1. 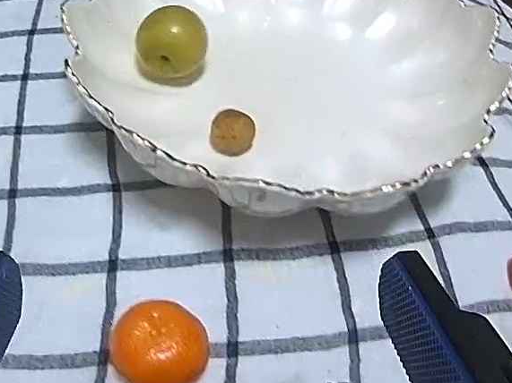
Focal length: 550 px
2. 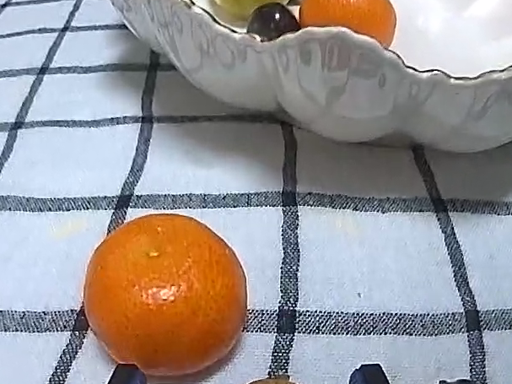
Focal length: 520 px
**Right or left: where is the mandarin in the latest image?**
left

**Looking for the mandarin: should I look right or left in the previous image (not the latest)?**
left

